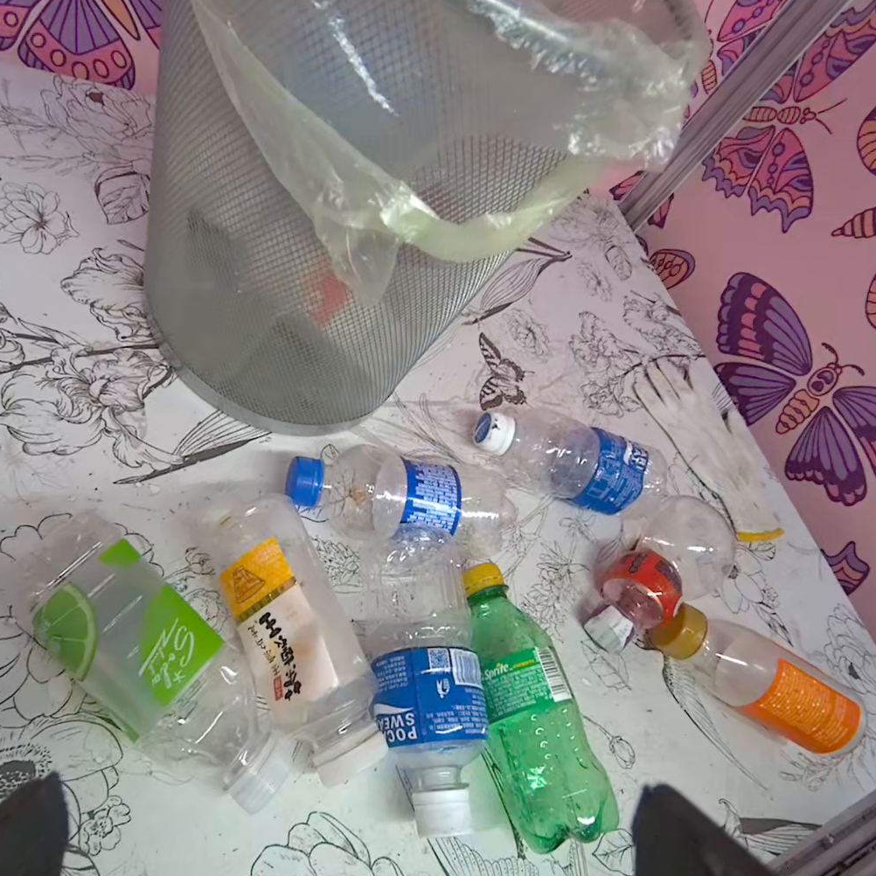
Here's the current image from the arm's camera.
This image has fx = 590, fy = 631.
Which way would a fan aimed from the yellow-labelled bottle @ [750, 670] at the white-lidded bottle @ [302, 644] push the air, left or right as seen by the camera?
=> left
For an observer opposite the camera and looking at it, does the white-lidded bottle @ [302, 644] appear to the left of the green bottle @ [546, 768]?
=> no
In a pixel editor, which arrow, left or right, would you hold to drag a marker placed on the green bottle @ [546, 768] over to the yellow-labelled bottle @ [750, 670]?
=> right
